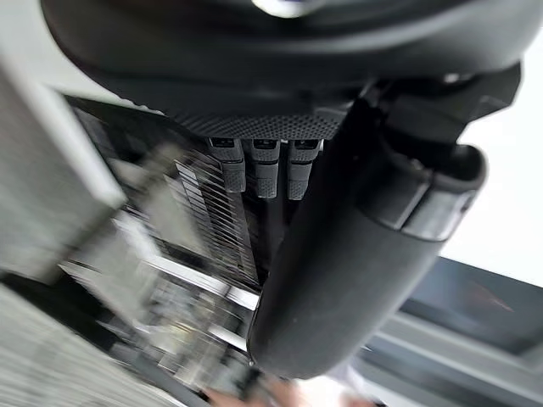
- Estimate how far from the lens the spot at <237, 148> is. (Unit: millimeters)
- Around 130 mm
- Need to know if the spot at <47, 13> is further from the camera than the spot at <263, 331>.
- No
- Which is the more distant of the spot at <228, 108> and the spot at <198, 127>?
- The spot at <198, 127>
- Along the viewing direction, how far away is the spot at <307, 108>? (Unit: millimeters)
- Around 61 mm
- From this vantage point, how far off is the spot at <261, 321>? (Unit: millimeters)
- Around 68 mm
